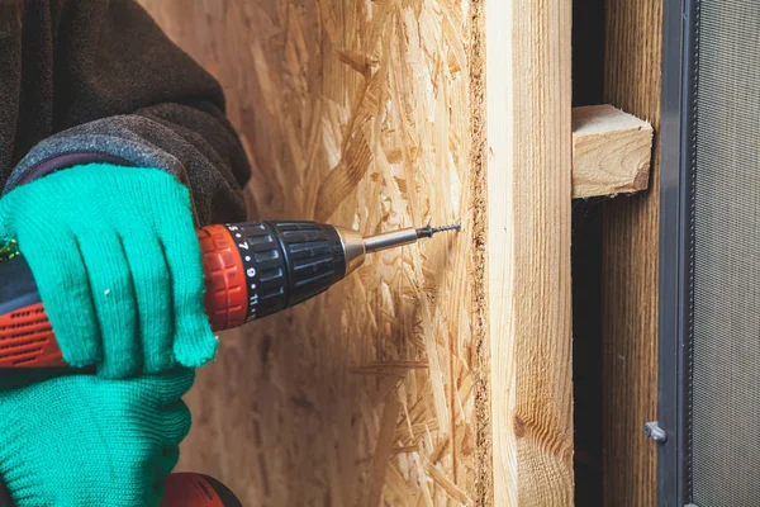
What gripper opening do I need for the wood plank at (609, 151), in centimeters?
5.3 centimeters.
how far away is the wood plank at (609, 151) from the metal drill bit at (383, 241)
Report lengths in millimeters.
143 millimeters.
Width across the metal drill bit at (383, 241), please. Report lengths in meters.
0.009 meters.
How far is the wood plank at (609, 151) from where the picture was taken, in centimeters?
72.1 centimeters.
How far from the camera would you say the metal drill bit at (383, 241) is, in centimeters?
74.2 centimeters.
